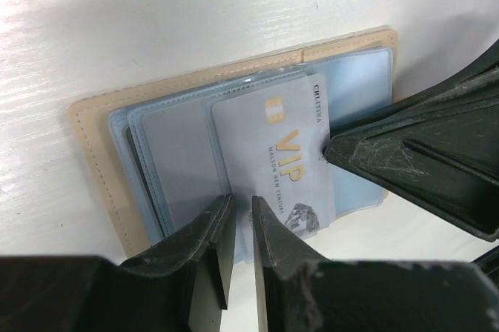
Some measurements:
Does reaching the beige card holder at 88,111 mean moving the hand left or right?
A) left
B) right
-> A)
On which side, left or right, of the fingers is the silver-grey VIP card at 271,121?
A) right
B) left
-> A)
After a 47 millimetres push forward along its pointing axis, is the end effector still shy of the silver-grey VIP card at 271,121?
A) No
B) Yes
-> A)
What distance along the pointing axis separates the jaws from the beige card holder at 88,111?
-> 8 millimetres
